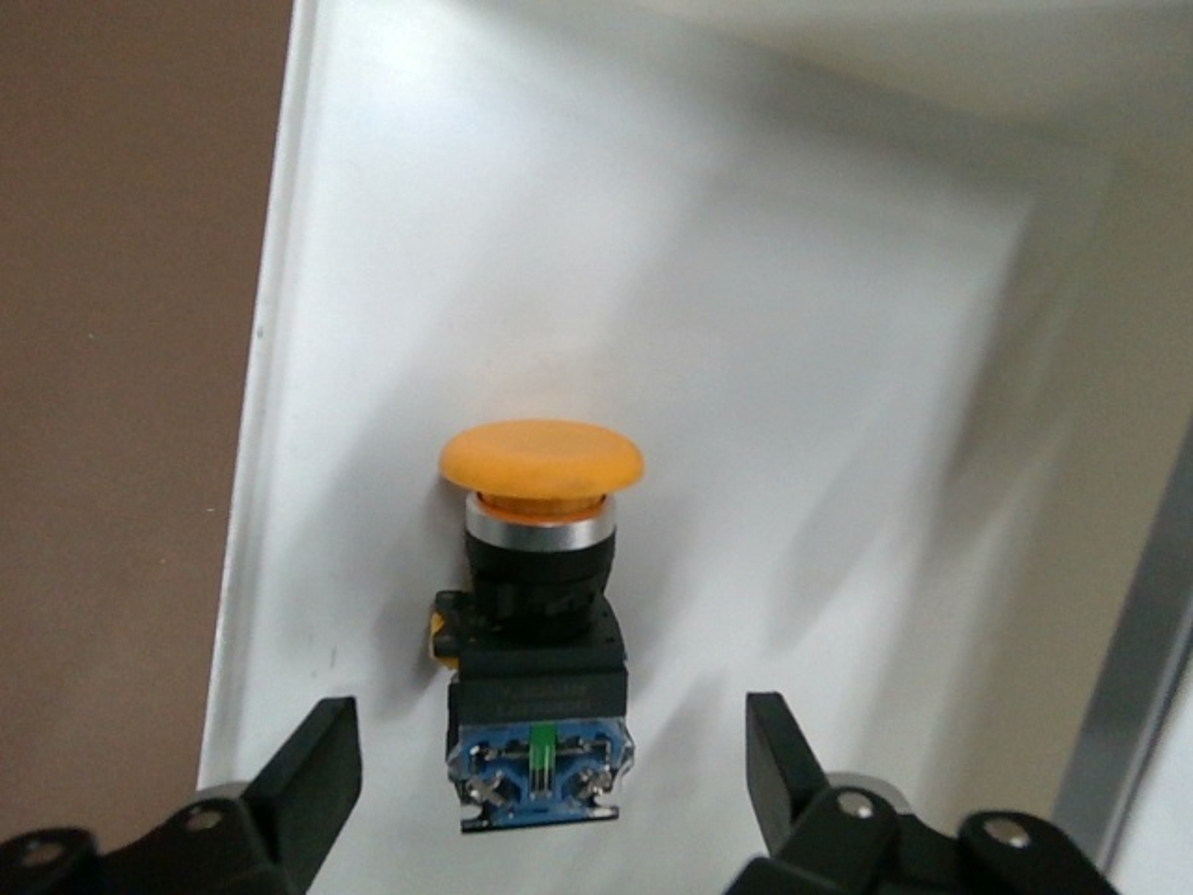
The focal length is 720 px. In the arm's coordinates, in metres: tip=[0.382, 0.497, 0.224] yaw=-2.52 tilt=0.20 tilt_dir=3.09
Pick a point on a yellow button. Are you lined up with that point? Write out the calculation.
Yellow button: pixel (537, 616)
Spot straight below the gripper: (553, 713)
Error right in the image ≈ -0.004 m
Error up in the image ≈ 0.036 m
Image right, in the arm's axes = (cos(yaw), sin(yaw)) = (cos(-2.52), sin(-2.52)) = (-0.813, -0.582)
Image up, in the arm's axes = (-sin(yaw), cos(yaw)) = (0.582, -0.813)
Move = error right · image right + error up · image up = -0.004 · (-0.813, -0.582) + 0.036 · (0.582, -0.813) = (0.024, -0.027) m
Goal = tip + move = (0.382, 0.497) + (0.024, -0.027) = (0.406, 0.470) m
Length of the move = √(0.024² + (-0.027)²) = 0.036 m
Lined up (within 0.02 m)? 0.036 ≥ 0.02, so no
